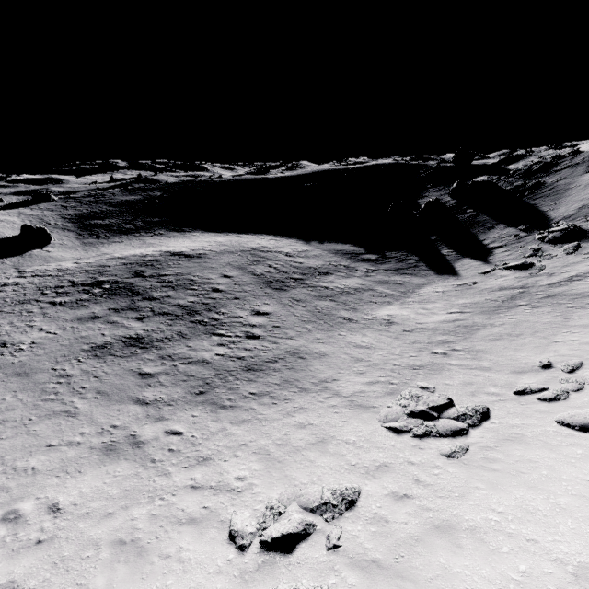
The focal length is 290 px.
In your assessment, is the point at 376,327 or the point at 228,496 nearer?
the point at 228,496

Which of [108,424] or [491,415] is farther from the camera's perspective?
[108,424]

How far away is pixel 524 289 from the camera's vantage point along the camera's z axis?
63.7 ft

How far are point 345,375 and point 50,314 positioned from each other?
21.5 metres

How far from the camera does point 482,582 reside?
5.45m

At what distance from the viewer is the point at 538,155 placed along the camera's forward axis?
41.3 meters

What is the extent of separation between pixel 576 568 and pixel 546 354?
394 inches

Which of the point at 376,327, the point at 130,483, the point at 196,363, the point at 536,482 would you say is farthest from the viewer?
the point at 376,327

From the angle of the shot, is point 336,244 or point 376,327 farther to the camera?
point 336,244

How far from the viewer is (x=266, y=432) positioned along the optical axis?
11156 millimetres

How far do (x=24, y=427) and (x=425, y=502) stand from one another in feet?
48.4

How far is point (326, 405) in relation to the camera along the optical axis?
40.5ft

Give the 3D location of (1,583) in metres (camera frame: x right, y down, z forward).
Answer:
(-6.58, 6.48, 6.61)

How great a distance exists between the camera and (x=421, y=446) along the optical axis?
371 inches

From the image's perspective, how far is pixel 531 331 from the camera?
14.9 m

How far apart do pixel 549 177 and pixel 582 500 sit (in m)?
39.9

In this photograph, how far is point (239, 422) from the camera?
39.0ft

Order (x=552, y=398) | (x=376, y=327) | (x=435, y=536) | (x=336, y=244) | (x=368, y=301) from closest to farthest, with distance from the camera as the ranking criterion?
(x=435, y=536) → (x=552, y=398) → (x=376, y=327) → (x=368, y=301) → (x=336, y=244)

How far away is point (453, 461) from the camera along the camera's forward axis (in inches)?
341

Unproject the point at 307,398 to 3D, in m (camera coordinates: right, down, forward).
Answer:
(0.59, 4.60, 13.07)

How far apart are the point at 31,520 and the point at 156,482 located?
10.5 feet

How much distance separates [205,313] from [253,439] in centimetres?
1228

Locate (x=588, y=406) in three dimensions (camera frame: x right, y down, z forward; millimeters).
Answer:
(9376, 3566, 9391)
